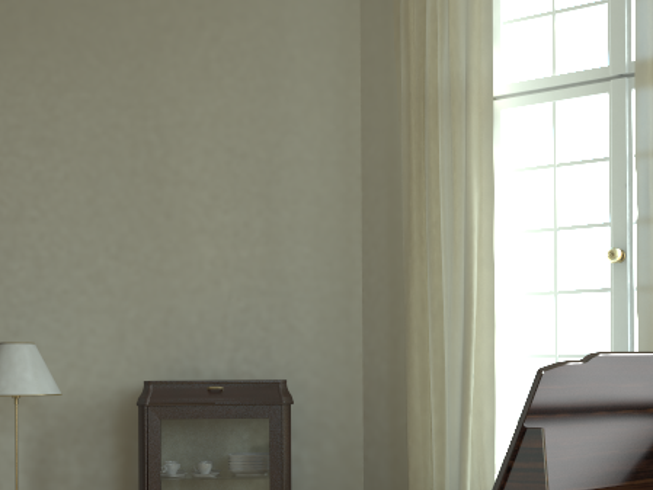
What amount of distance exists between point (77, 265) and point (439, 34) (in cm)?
199

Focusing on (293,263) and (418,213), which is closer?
(418,213)

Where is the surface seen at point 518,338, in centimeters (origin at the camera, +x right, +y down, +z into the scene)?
(89, 43, 594)

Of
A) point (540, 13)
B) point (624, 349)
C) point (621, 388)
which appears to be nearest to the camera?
point (621, 388)

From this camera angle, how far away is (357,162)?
6263mm

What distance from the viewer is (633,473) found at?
2551mm

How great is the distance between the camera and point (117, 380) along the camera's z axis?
6.12m

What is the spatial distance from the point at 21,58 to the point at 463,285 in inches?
93.1

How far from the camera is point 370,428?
6103mm

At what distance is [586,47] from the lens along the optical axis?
581cm

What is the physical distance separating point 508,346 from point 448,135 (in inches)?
40.9

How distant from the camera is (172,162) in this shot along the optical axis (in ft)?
20.5

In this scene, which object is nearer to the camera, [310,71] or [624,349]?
[624,349]

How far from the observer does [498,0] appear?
6.15 metres

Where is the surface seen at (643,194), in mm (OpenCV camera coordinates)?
(1239, -202, 4997)

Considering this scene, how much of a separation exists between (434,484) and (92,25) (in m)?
2.68

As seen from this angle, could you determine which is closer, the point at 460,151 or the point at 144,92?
the point at 460,151

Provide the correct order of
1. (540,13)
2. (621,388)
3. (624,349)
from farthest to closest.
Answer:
(540,13)
(624,349)
(621,388)

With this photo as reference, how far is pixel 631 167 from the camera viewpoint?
558 cm

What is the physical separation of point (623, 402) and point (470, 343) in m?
3.01

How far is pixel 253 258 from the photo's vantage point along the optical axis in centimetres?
620

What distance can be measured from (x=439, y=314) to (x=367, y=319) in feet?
1.87

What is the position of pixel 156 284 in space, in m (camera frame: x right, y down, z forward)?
(-0.80, 0.19, 6.17)
